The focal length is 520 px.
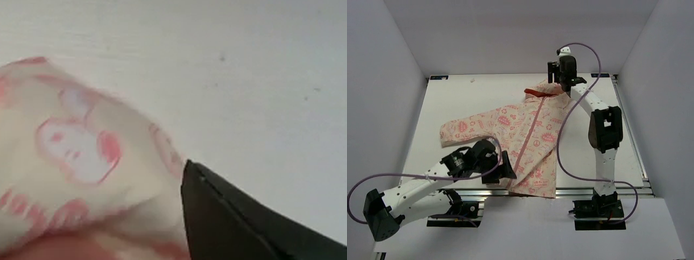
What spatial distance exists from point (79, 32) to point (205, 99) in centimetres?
8.6

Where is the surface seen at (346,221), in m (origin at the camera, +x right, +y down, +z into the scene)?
(0.099, 0.053, 0.327)

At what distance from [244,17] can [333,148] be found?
0.316ft

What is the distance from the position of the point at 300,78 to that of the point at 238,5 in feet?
0.196

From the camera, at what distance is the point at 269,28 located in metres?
0.342

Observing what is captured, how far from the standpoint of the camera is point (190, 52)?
32.5cm

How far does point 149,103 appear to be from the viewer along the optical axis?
0.312m

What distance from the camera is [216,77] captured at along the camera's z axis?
326 mm

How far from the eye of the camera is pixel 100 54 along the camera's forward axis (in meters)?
0.311

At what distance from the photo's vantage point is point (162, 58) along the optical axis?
1.051ft

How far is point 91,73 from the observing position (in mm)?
307

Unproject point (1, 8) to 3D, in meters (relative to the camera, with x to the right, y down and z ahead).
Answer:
(-0.104, -0.074, 0.302)

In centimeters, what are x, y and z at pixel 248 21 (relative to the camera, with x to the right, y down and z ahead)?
(4.6, -6.8, 33.9)

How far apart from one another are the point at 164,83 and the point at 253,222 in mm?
219

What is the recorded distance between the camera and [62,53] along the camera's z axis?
305 mm

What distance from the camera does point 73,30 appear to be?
310 mm
